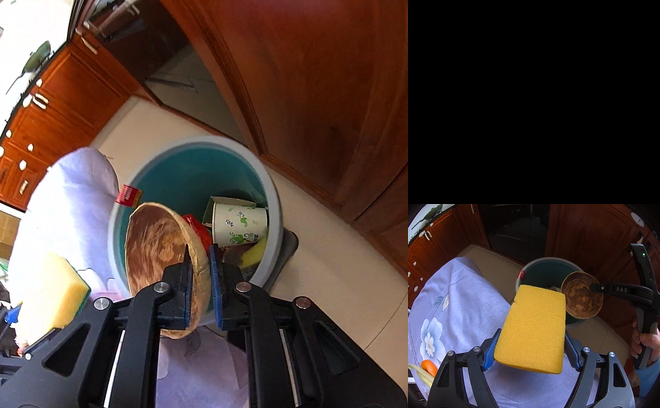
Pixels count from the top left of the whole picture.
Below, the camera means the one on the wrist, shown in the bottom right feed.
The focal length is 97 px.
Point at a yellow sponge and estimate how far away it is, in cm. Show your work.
Position in the image: (536, 328)
Opposite edges: (504, 323), (564, 335)
Size in the image = sqrt((564 - 504)**2 + (335 - 323)**2) = 61 px
Real size ~ 7.0 cm
Depth = focal length * real size / size in the image = 97 * 7.0 / 61 = 11.1 cm
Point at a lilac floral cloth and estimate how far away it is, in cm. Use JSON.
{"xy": [460, 304], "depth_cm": 17.0}
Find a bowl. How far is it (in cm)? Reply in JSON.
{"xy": [581, 298], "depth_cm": 20.0}
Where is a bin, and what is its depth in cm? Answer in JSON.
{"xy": [545, 271], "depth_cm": 33.4}
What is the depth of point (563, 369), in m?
0.131
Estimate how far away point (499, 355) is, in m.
0.083
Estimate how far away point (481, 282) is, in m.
0.206
